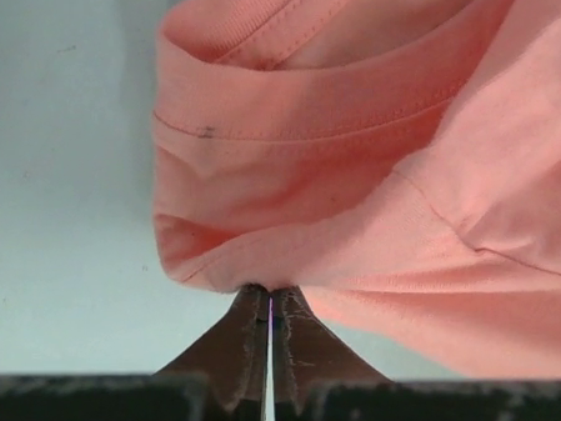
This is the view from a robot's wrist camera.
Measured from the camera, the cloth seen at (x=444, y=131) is 14.1 cm away.
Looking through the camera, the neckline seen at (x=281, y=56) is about 14.6 cm away.
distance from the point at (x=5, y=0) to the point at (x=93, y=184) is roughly 5.2 cm
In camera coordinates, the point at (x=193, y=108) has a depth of 14.6 cm.
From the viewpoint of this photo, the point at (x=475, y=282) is 16.4 cm away.
